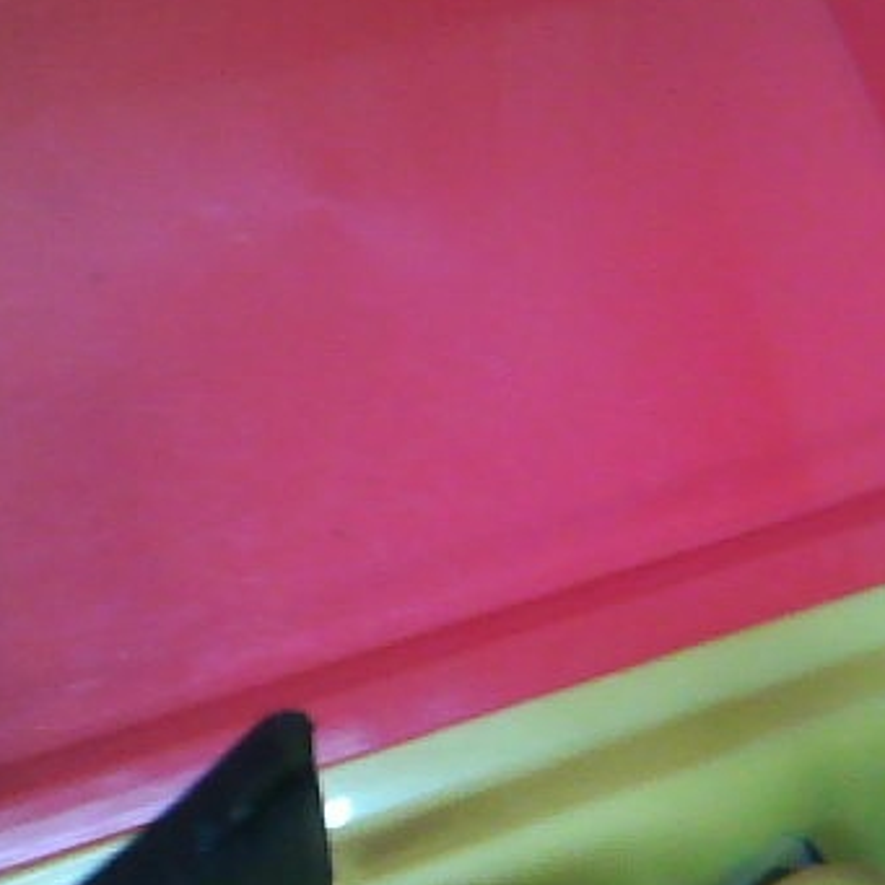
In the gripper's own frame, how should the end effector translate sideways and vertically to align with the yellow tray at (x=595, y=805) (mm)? 7 millimeters left, then 103 millimeters down
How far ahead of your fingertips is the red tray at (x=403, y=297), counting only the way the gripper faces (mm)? 211 millimeters
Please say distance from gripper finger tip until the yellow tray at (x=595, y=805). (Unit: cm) 17.4 centimeters
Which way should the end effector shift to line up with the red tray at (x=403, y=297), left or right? Left
